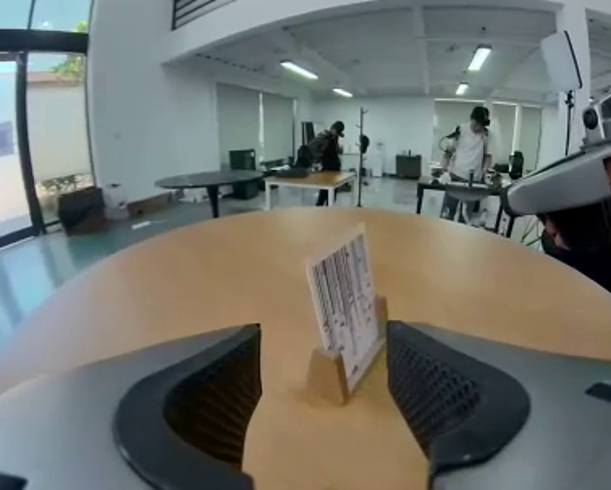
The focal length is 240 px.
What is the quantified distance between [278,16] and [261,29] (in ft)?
1.131

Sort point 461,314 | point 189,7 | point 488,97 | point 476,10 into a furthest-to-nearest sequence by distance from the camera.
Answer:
1. point 488,97
2. point 189,7
3. point 476,10
4. point 461,314

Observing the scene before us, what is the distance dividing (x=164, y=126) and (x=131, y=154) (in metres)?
0.686

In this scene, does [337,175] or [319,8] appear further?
[337,175]

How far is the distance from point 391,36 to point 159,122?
3676mm

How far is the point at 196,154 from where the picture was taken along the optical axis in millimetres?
4009

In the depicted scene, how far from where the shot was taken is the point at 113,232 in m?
2.540

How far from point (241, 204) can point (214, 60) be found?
276.9cm

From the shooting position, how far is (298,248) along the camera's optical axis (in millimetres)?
502

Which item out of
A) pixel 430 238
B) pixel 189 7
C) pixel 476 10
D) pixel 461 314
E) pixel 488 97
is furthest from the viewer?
pixel 488 97

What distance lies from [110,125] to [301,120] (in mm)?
4224

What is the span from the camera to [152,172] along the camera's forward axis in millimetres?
3418

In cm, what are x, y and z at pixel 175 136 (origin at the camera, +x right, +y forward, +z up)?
(-217.2, 356.5, 171.7)

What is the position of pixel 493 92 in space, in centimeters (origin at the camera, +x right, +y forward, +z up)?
(424.2, 395.4, 335.1)

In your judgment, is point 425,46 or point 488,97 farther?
point 488,97

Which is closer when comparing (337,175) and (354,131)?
(337,175)

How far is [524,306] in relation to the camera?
0.277m

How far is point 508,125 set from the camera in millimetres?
4348

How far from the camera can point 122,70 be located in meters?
2.494

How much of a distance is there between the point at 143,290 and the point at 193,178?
146.6 cm

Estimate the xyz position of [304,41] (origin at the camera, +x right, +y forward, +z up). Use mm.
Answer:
(-68, 2886, 2981)

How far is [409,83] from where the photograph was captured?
418.8cm

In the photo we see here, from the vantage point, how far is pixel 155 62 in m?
2.829
